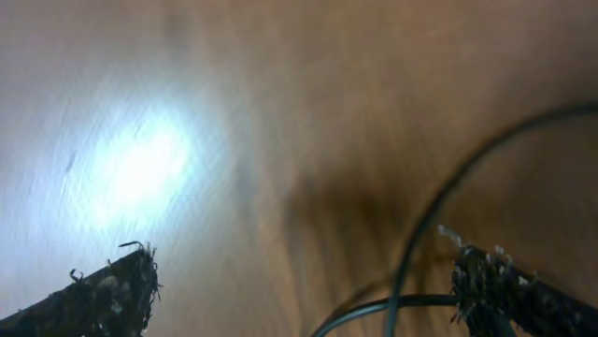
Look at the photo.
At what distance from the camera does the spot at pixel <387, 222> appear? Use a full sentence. The estimated depth of the spot at pixel <387, 222> from the camera is 15.5 cm.
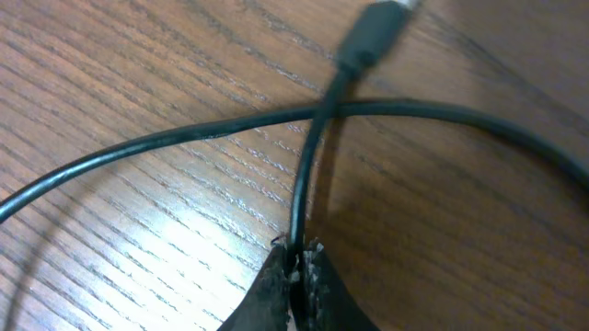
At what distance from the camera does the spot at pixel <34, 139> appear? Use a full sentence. The estimated depth of the spot at pixel <34, 139> from the camera is 10.9 cm.
